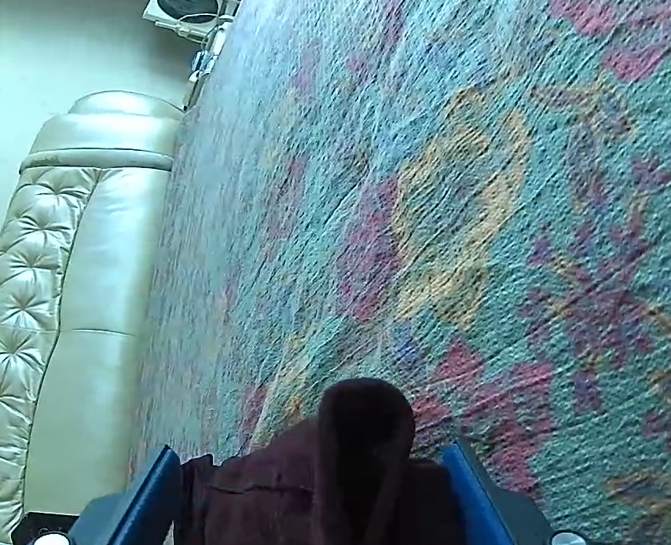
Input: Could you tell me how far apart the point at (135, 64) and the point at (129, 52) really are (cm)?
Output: 10.4 cm or so.
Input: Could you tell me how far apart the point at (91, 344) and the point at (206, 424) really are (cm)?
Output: 92.5 cm or so.
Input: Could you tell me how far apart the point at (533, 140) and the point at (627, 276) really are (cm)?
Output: 5.2 cm or so.
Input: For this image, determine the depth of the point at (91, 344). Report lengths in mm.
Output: 1170 mm or so.
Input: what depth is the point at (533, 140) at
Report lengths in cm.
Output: Roughly 12.5 cm.
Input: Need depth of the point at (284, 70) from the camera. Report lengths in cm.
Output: Estimated at 43.3 cm.
